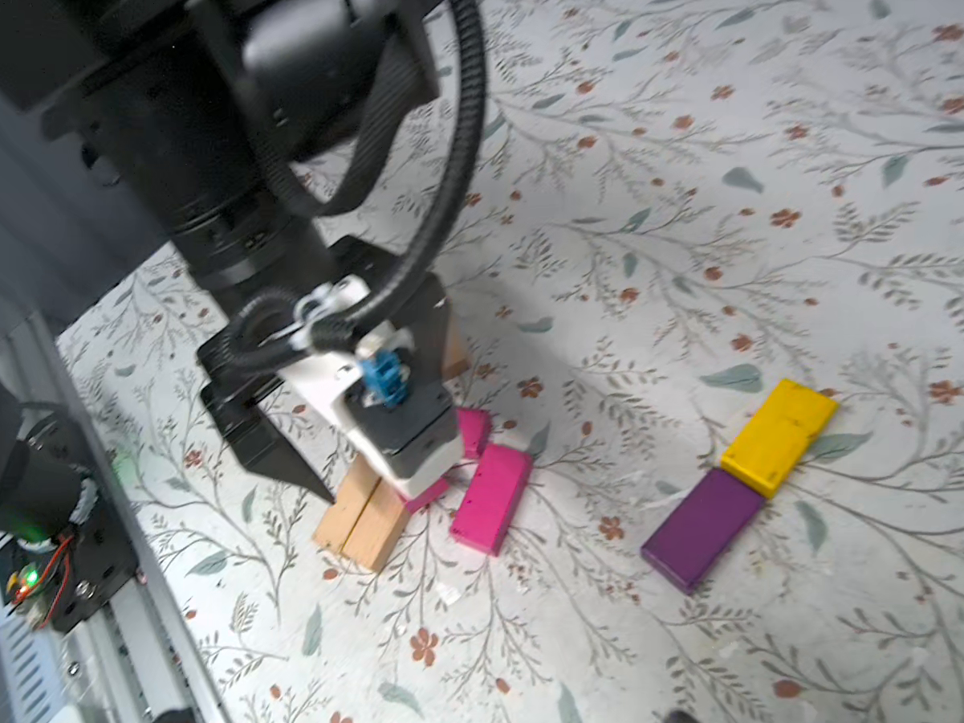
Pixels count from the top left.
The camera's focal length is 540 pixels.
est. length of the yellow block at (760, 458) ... 6.1 centimetres
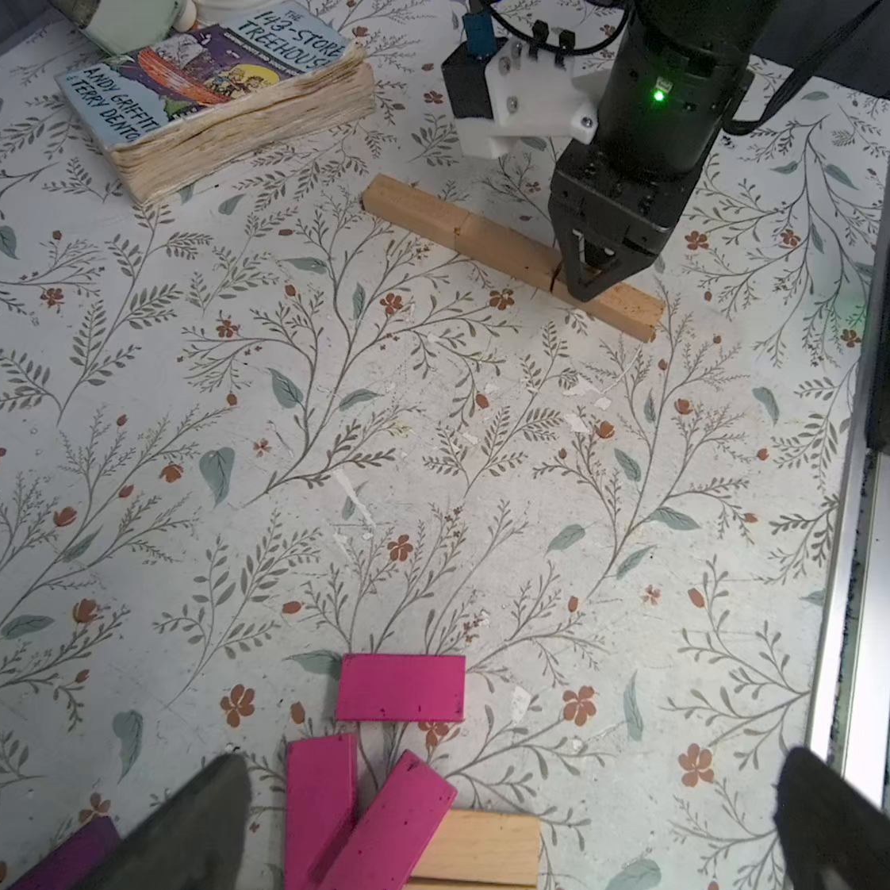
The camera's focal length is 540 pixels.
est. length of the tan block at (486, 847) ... 4.8 centimetres
